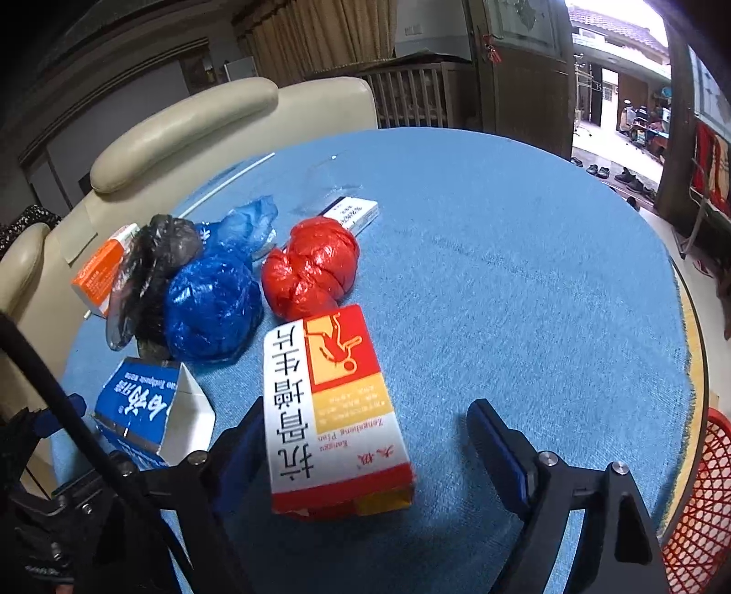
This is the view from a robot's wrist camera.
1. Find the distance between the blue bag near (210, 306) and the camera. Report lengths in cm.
Approx. 15.1 cm.
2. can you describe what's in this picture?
a black gripper is reaching toward a red and white box on a blue-topped table, with some knotted plastic bags and other small boxes nearby.
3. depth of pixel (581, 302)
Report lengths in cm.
Approx. 15.3 cm.
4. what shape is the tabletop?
round
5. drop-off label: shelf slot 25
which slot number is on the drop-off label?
slot 25
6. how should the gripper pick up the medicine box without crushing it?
squeeze its sides gently
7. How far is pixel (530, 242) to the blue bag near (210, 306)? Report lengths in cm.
Approx. 24.4 cm.
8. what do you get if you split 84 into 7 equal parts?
each part is 12.
